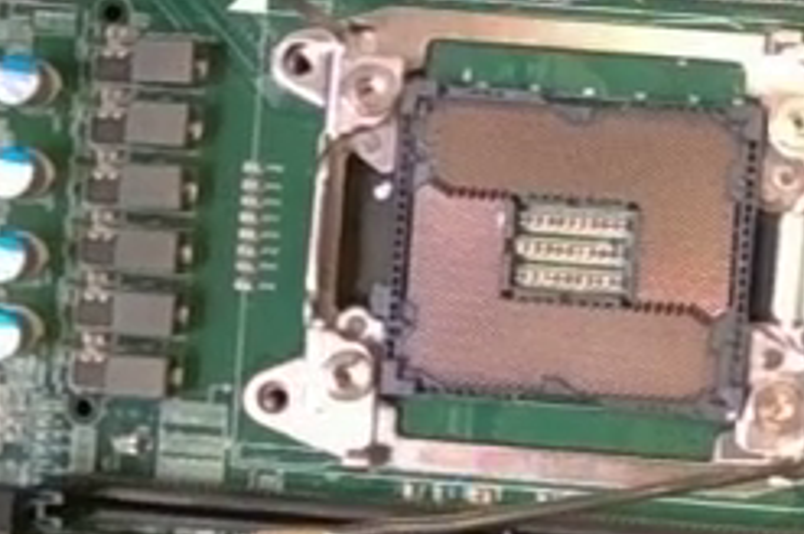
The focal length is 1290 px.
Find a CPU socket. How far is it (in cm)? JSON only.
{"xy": [545, 249], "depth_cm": 21.3}
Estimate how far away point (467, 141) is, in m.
0.212
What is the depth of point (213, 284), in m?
0.215
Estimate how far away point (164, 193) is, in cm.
20.9
